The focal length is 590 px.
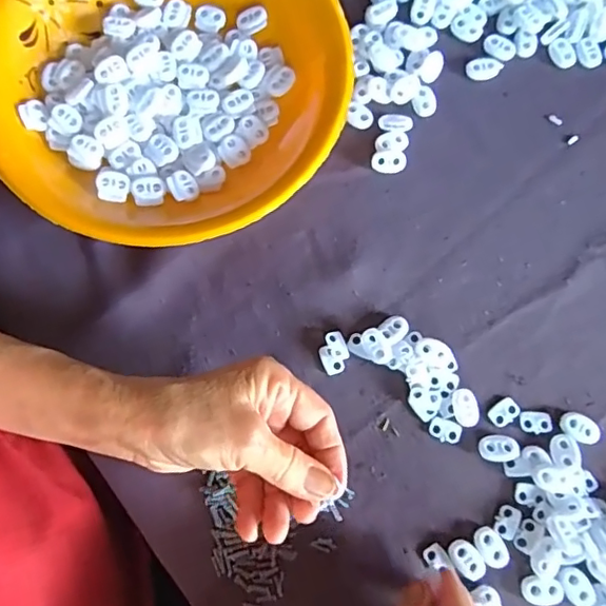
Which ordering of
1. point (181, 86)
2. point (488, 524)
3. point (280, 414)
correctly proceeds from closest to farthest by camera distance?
point (280, 414) < point (488, 524) < point (181, 86)

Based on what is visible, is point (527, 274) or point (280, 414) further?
point (527, 274)

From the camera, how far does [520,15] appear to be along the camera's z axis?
43.4 cm

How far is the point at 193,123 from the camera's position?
1.268 feet

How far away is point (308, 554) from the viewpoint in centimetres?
34.6

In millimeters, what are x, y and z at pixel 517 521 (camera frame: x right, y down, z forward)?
(124, 128, 359)

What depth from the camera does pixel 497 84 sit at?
16.94 inches

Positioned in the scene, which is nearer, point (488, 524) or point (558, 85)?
point (488, 524)

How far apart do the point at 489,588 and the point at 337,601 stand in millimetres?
87

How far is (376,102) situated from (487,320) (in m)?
0.167

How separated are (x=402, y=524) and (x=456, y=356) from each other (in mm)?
107

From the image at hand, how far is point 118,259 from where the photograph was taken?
0.372 meters

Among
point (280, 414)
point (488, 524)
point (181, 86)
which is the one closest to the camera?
point (280, 414)

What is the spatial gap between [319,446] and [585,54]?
34.0 centimetres

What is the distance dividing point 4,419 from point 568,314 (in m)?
0.341

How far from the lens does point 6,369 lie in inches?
10.99

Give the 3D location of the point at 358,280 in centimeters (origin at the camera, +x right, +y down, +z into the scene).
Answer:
(3.5, -1.5, 38.9)

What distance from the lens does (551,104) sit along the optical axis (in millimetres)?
428

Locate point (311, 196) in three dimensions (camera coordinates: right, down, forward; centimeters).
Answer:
(0.4, -7.2, 40.0)

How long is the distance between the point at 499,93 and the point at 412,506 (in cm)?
28.9

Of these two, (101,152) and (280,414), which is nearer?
(280,414)

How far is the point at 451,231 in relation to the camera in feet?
1.313

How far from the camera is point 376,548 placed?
1.132ft
